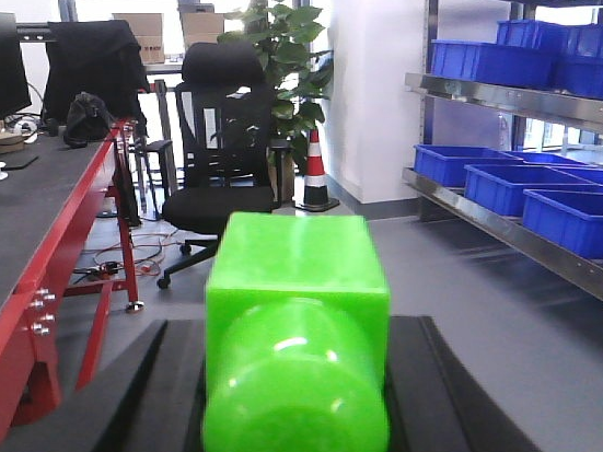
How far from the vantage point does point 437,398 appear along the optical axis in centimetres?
8.8

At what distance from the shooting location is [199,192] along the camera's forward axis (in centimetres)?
252.7

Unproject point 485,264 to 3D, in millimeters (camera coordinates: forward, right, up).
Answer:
(2632, 875, -181)

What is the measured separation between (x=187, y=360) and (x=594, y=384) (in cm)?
201.6

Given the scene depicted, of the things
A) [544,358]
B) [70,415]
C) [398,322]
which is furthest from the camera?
[544,358]

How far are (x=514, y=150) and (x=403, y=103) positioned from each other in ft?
2.342

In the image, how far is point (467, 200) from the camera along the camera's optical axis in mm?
2460

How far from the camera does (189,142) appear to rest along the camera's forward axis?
102.35 inches

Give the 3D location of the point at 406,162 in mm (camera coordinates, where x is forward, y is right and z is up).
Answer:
(3113, 602, 365)

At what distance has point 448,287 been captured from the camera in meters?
2.426

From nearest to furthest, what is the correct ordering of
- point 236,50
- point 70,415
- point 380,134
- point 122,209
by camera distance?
point 70,415, point 122,209, point 236,50, point 380,134

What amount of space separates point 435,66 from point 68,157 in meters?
1.678

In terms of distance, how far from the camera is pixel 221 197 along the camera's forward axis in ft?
8.021

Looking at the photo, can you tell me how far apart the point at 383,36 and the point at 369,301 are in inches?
116.80

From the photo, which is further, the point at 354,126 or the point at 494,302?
the point at 354,126

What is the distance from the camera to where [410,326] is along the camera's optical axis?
10.7cm

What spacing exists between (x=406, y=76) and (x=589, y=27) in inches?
34.58

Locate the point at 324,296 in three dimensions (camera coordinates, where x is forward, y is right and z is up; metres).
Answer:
(0.089, 0.004, -0.011)

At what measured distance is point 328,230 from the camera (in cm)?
11.0

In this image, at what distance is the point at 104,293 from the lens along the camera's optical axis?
2158mm

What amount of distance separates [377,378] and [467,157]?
8.948 ft

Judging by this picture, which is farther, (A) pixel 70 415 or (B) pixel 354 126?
(B) pixel 354 126

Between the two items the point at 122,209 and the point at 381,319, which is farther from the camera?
the point at 122,209
